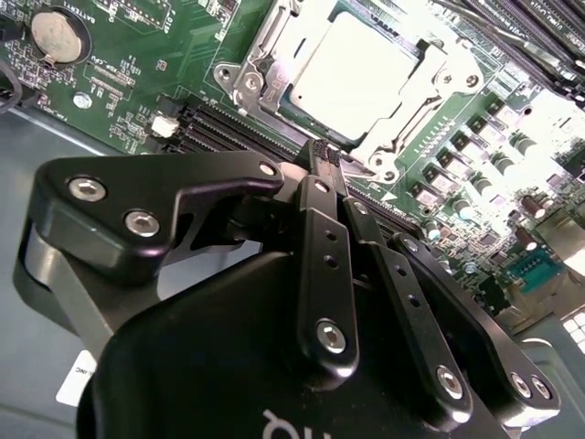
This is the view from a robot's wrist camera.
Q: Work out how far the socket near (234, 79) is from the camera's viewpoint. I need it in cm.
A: The camera is 16.0 centimeters from the socket near (234, 79).
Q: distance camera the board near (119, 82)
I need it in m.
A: 0.164 meters.
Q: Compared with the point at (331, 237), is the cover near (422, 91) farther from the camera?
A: yep
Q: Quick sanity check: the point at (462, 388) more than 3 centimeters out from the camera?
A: yep
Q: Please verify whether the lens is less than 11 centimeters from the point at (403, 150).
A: nope
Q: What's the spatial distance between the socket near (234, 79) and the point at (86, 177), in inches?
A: Somewhere around 4.0 inches.
